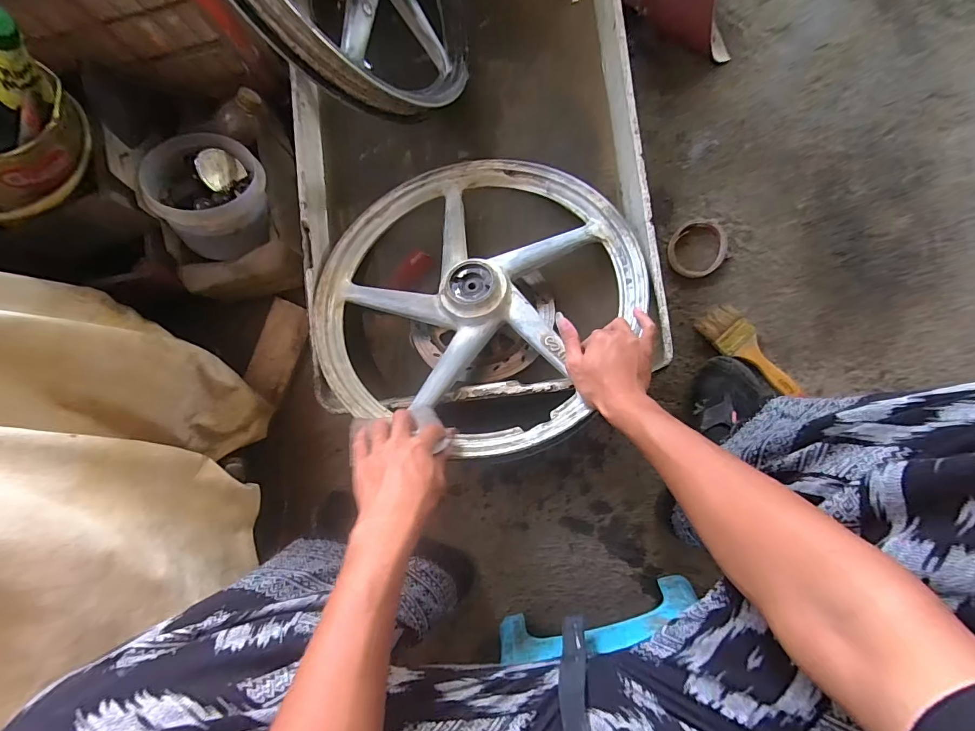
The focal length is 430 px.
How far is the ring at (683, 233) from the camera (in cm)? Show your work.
Endpoints: (666, 249), (728, 249)
Real size ≈ 9.4 cm
Apparent size = 728 − 666 = 62 px
Distance = focal length × real size / apparent size = 430 × 9.4 / 62 = 65.2 cm
